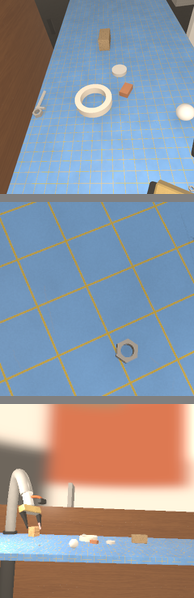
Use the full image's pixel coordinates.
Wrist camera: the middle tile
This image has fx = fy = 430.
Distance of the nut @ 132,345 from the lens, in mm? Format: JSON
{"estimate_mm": 199}
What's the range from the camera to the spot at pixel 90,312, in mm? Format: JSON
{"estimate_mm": 206}
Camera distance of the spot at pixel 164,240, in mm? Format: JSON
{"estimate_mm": 216}
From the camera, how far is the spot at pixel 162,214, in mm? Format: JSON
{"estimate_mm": 219}
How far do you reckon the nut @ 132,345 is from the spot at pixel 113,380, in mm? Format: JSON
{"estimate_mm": 18}
